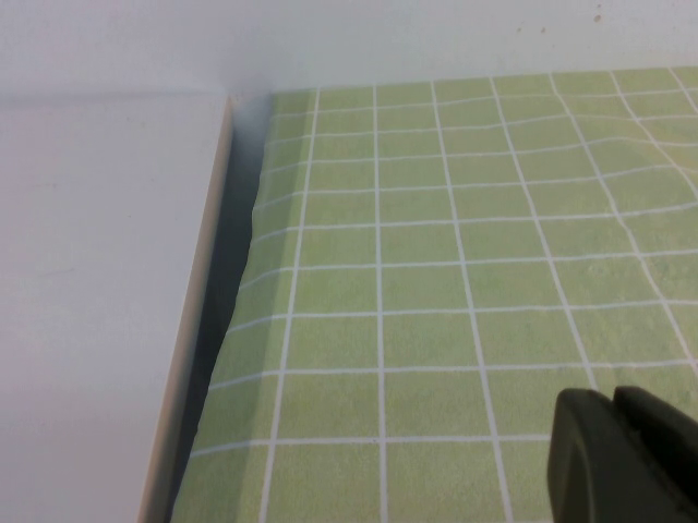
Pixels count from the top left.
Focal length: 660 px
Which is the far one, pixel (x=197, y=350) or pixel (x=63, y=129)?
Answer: pixel (x=63, y=129)
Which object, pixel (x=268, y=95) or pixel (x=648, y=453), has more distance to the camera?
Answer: pixel (x=268, y=95)
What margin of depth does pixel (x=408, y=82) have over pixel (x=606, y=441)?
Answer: about 474 millimetres
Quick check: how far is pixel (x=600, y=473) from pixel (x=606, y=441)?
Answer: about 9 millimetres
